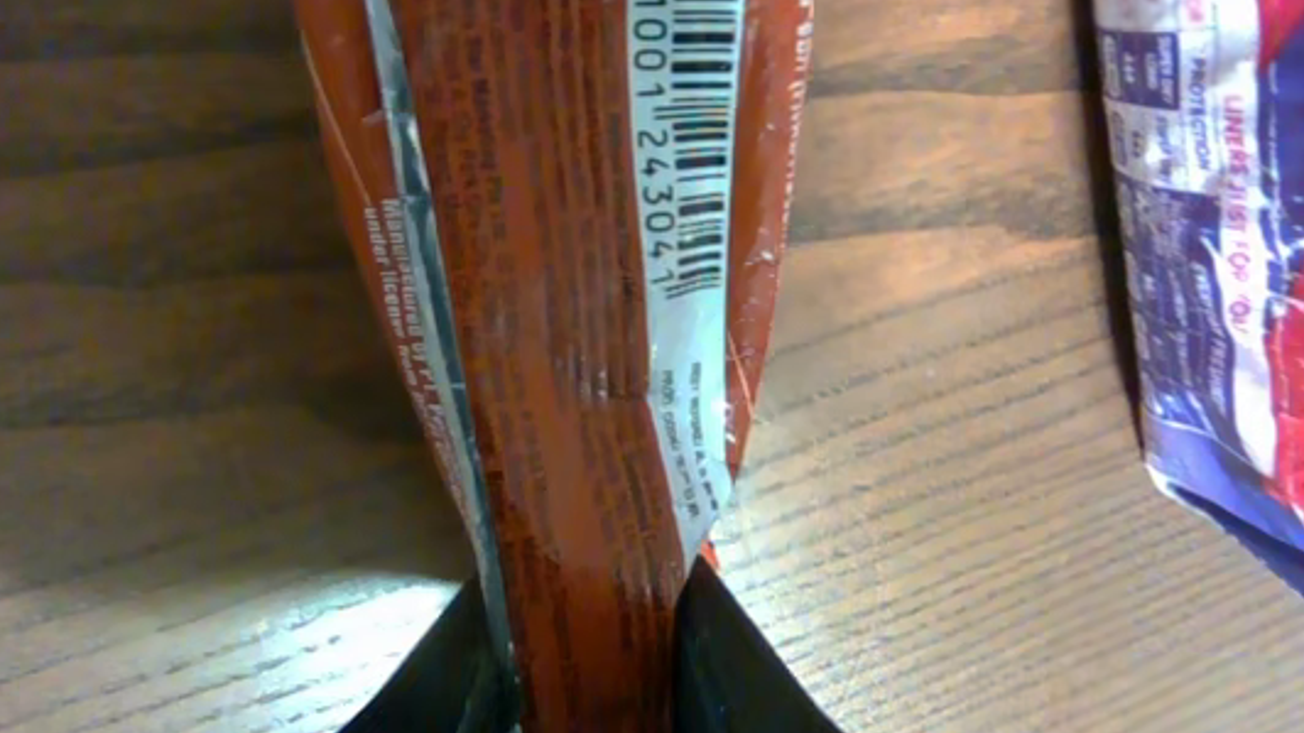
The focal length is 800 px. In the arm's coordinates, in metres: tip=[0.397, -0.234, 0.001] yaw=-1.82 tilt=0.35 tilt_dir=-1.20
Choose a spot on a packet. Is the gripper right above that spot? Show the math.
Packet: pixel (560, 18)
Going straight down, the gripper lands at: (575, 597)
Gap right in the image ≈ -0.006 m
Gap up in the image ≈ 0.064 m
Image right, in the arm's axes = (cos(yaw), sin(yaw)) = (cos(-1.82), sin(-1.82)) = (-0.247, -0.969)
Image up, in the arm's axes = (-sin(yaw), cos(yaw)) = (0.969, -0.247)
Move = gap right × image right + gap up × image up = -0.006 × (-0.247, -0.969) + 0.064 × (0.969, -0.247) = (0.063, -0.010) m
Target = tip + move = (0.397, -0.234) + (0.063, -0.010) = (0.460, -0.244) m
Length of the move = √(0.063² + (-0.010)²) = 0.064 m
Lined up (within 0.02 m)? 0.064 ≥ 0.02, so no
